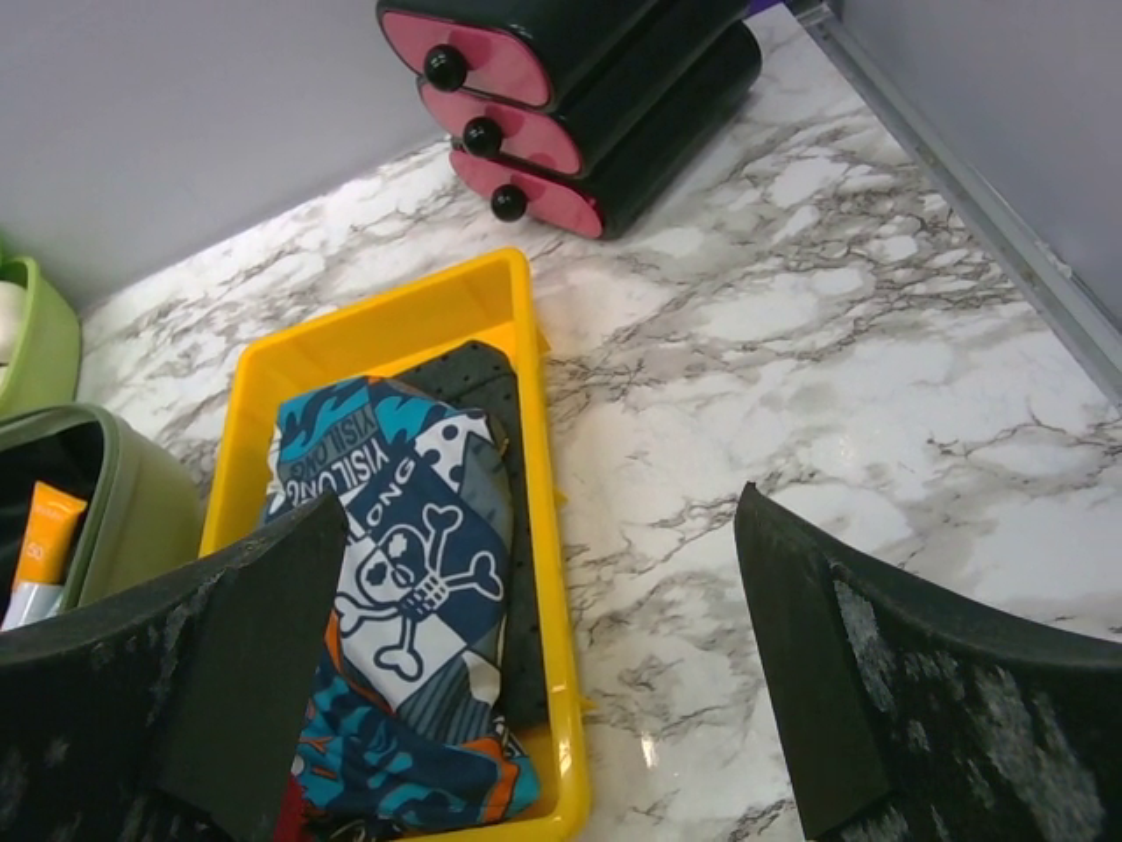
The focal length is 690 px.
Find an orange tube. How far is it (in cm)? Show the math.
Location: (56, 513)
Edge pixels: (40, 583), (61, 491)
Apparent size = √((61 - 40)² + (583 - 491)²) = 94 px
True size ≈ 7.2 cm
Distance = focal length · true size / apparent size = 690 · 7.2 / 94 = 52.9 cm
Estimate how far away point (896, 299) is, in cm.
43.4
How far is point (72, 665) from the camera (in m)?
0.068
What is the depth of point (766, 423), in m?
0.423
